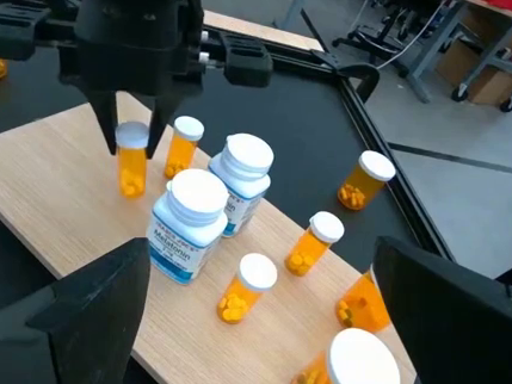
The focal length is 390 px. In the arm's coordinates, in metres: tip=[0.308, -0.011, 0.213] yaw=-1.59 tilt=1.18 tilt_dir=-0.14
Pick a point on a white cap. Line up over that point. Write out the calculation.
White cap: at (363, 372)
Spot straight below the gripper: below the image
Gap right in the image ≈ 0.106 m
Gap up in the image ≈ 0.018 m
Image right, in the arm's axes = (cos(yaw), sin(yaw)) = (cos(-1.59), sin(-1.59)) = (-0.019, -1.000)
Image up, in the arm's axes = (-sin(yaw), cos(yaw)) = (1.000, -0.019)
Move = gap right · image right + gap up · image up = 0.106 · (-0.019, -1.000) + 0.018 · (1.000, -0.019) = (0.016, -0.106) m
Goal = tip + move = (0.308, -0.011) + (0.016, -0.106) = (0.324, -0.117) m
Length of the move = √(0.016² + (-0.106)²) = 0.107 m
Lined up before the move (within 0.02 m)? 0.107 ≥ 0.02, so no
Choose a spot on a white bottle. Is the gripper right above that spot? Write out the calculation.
White bottle: at (189, 220)
Spot straight below the gripper: below the image
Gap right in the image ≈ -0.005 m
Gap up in the image ≈ 0.102 m
Image right, in the arm's axes = (cos(yaw), sin(yaw)) = (cos(-1.59), sin(-1.59)) = (-0.019, -1.000)
Image up, in the arm's axes = (-sin(yaw), cos(yaw)) = (1.000, -0.019)
Move = gap right · image right + gap up · image up = -0.005 · (-0.019, -1.000) + 0.102 · (1.000, -0.019) = (0.102, 0.003) m
Goal = tip + move = (0.308, -0.011) + (0.102, 0.003) = (0.410, -0.008) m
Length of the move = √(0.102² + 0.003²) = 0.102 m
Lined up (within 0.02 m)? 0.102 ≥ 0.02, so no
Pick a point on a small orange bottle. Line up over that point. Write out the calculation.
Small orange bottle: at (374, 172)
Spot straight below the gripper: below the image
Gap right in the image ≈ 0.218 m
Gap up in the image ≈ 0.274 m
Image right, in the arm's axes = (cos(yaw), sin(yaw)) = (cos(-1.59), sin(-1.59)) = (-0.019, -1.000)
Image up, in the arm's axes = (-sin(yaw), cos(yaw)) = (1.000, -0.019)
Move = gap right · image right + gap up · image up = 0.218 · (-0.019, -1.000) + 0.274 · (1.000, -0.019) = (0.270, -0.223) m
Goal = tip + move = (0.308, -0.011) + (0.270, -0.223) = (0.578, -0.234) m
Length of the move = √(0.270² + (-0.223)²) = 0.350 m
Lined up before the move (within 0.02 m)? 0.350 ≥ 0.02, so no
